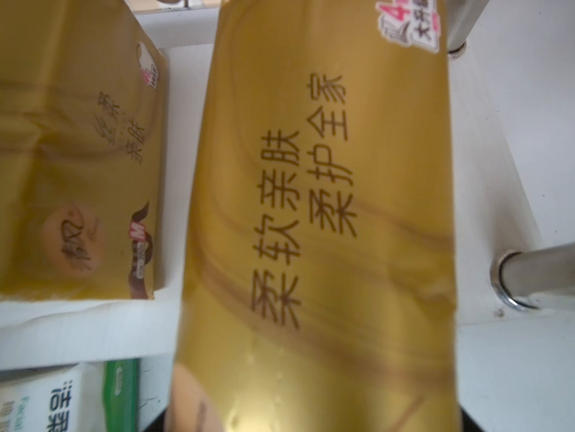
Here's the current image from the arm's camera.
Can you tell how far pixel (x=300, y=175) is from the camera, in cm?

6.5

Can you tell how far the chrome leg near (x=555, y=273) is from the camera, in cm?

9.6

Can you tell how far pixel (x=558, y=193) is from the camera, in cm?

20.3

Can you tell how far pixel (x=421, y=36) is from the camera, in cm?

7.5

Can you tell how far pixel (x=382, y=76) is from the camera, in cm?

7.0

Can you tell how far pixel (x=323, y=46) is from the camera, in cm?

7.2

